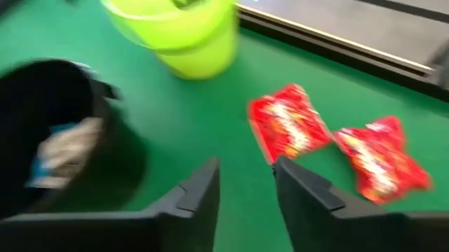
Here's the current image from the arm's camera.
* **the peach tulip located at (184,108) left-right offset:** Not found
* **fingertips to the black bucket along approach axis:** 8.2 cm
